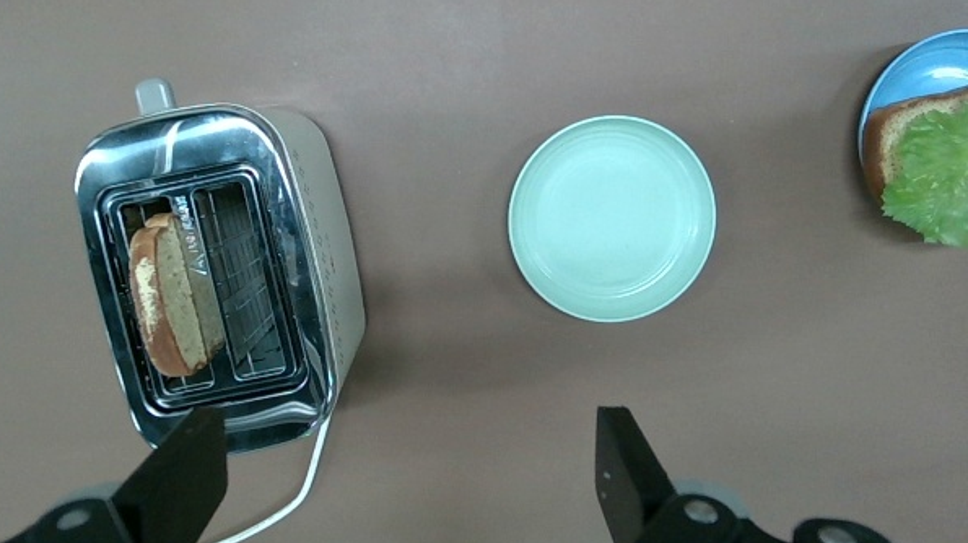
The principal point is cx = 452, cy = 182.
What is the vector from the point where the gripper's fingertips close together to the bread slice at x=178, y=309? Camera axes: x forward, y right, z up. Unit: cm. (24.1, -16.7, -2.0)
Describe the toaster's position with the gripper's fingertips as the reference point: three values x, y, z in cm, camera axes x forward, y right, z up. (26.6, -13.1, 6.4)
